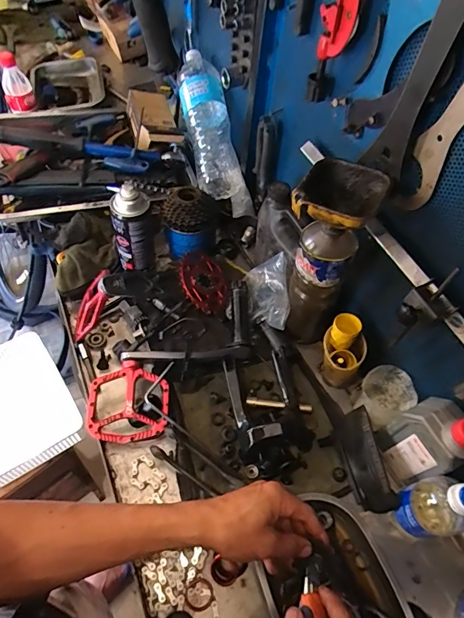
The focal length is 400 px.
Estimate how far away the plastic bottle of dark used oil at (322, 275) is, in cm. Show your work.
Opposite edges: (333, 226), (300, 342)
True span ≈ 18.2 cm
Span in the image = √((333 - 300)² + (342 - 226)²) = 121 px
Distance = focal length × true span / span in the image = 400 × 18.2 / 121 = 60.2 cm
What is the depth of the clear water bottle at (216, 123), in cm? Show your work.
Opposite edges: (191, 49), (235, 217)
True span ≈ 35.0 cm
Span in the image = √((235 - 191)² + (217 - 49)²) = 174 px
Distance = focal length × true span / span in the image = 400 × 35.0 / 174 = 80.5 cm
